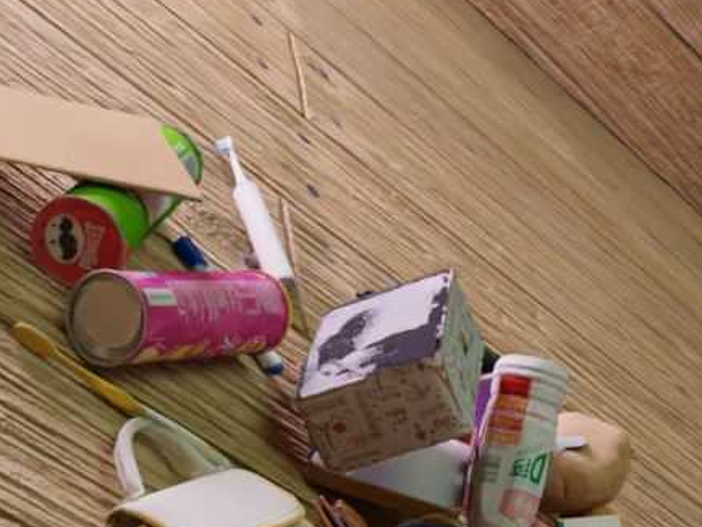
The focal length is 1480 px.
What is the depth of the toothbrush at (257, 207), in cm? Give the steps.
Edge pixels: (230, 136), (289, 294)
Actual size across the line of sight ≈ 16.3 cm
Size in pixels = sqrt((289 - 230)^2 + (294 - 136)^2) = 169 px
Distance = focal length * actual size / size in pixels = 1480 * 16.3 / 169 = 142.7 cm
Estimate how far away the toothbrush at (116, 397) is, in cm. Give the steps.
Edge pixels: (18, 321), (213, 472)
Actual size across the line of sight ≈ 17.4 cm
Size in pixels = sqrt((213 - 18)^2 + (472 - 321)^2) = 247 px
Distance = focal length * actual size / size in pixels = 1480 * 17.4 / 247 = 104.3 cm
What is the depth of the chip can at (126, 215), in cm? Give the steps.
Edge pixels: (37, 265), (201, 156)
Actual size across the line of sight ≈ 15.7 cm
Size in pixels = sqrt((201 - 37)^2 + (265 - 156)^2) = 197 px
Distance = focal length * actual size / size in pixels = 1480 * 15.7 / 197 = 117.9 cm
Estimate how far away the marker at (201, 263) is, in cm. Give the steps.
Edge pixels: (177, 236), (279, 375)
Actual size across the line of sight ≈ 14.8 cm
Size in pixels = sqrt((279 - 177)^2 + (375 - 236)^2) = 172 px
Distance = focal length * actual size / size in pixels = 1480 * 14.8 / 172 = 127.3 cm
